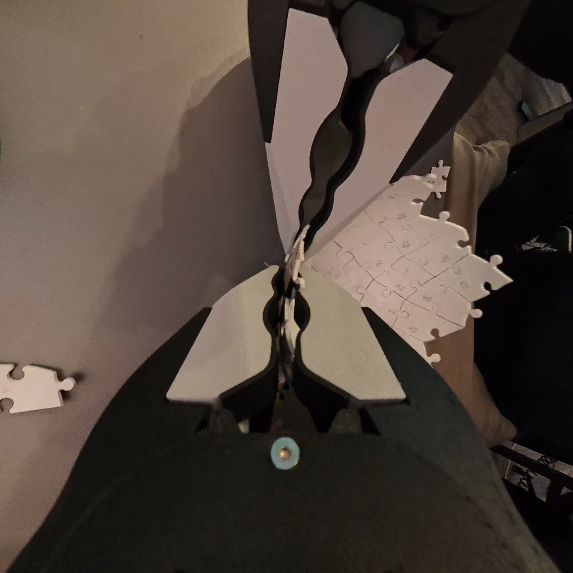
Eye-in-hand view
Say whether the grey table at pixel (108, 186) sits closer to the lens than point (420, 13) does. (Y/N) N.
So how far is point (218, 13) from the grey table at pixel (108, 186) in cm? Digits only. 13.0
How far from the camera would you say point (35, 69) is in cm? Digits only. 11.2
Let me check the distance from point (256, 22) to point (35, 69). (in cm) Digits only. 11.1
